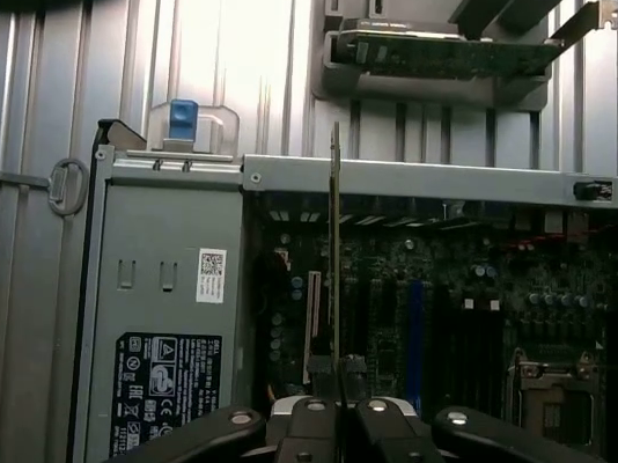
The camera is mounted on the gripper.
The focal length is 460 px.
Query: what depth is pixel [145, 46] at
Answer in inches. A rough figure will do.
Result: 15
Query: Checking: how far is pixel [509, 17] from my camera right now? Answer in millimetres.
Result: 383
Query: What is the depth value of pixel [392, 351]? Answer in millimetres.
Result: 364
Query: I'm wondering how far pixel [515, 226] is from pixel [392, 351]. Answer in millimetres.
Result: 138
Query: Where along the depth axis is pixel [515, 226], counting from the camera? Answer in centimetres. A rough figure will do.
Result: 36
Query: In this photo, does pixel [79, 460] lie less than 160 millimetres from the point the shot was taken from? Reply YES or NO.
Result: NO.
